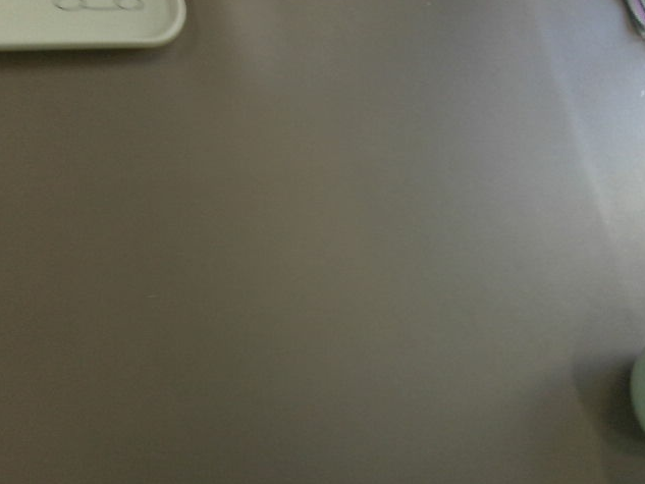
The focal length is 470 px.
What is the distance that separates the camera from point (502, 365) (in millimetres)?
370

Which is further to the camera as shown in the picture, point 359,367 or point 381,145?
point 381,145

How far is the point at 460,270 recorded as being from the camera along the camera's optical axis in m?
0.39

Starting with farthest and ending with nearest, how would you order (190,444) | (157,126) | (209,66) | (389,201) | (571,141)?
(571,141) → (389,201) → (209,66) → (157,126) → (190,444)

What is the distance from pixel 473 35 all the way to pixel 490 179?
0.14 metres

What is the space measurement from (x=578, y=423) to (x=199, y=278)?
320 millimetres

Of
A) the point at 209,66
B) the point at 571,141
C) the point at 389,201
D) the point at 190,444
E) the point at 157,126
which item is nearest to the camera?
the point at 190,444

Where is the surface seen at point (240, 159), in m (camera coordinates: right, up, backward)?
(-0.060, 0.060, -0.348)

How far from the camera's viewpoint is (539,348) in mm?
385

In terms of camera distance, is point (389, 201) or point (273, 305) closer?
point (273, 305)

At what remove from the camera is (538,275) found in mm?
404

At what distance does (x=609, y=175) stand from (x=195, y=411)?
431 mm

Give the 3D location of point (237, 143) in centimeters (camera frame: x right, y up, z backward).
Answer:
(-6.2, 7.3, -34.9)

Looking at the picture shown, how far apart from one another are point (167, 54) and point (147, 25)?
2.4 centimetres

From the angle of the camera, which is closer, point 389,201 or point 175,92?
point 175,92

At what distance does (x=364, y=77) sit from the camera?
0.40 metres

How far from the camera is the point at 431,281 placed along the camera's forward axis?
0.38m

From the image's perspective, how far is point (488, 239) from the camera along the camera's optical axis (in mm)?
401

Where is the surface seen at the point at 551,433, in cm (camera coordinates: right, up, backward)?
(18.0, -15.0, -37.0)

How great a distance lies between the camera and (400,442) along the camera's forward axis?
0.33 m

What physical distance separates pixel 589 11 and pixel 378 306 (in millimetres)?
414

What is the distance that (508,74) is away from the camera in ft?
1.50

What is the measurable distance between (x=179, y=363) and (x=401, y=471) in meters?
0.17
